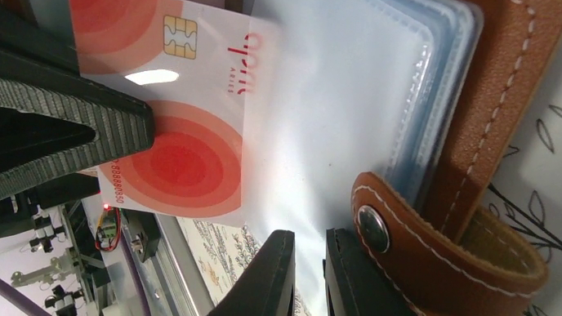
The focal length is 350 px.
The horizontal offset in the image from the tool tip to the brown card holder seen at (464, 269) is 2.4cm right.
